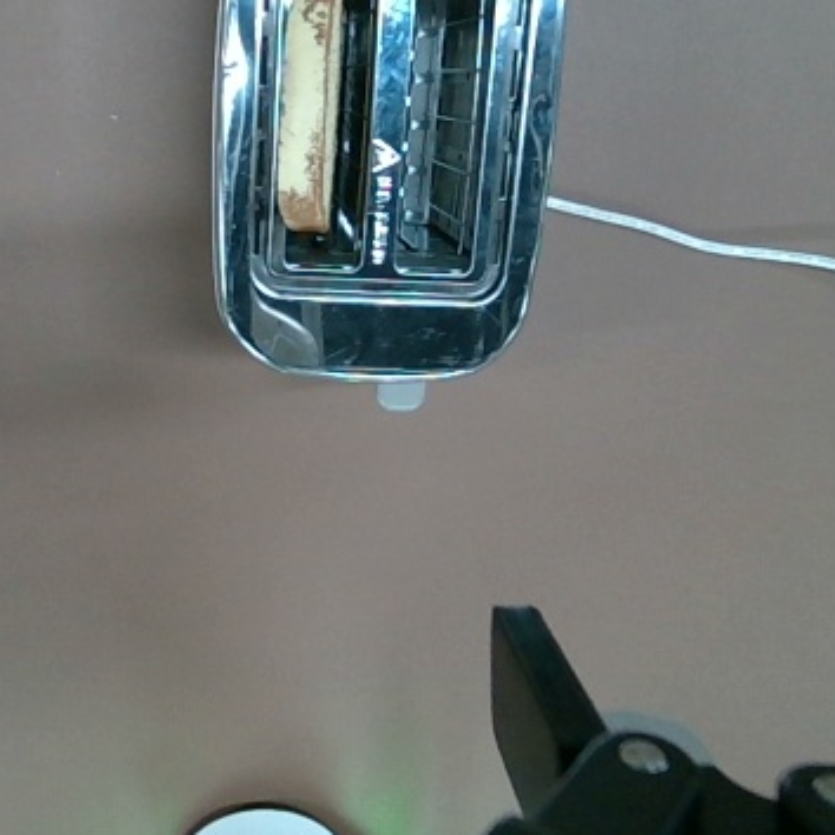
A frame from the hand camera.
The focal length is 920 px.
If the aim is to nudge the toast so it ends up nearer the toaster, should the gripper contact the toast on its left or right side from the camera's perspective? left
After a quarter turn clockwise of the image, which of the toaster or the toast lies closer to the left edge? the toaster
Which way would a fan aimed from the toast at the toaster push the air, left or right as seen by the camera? right
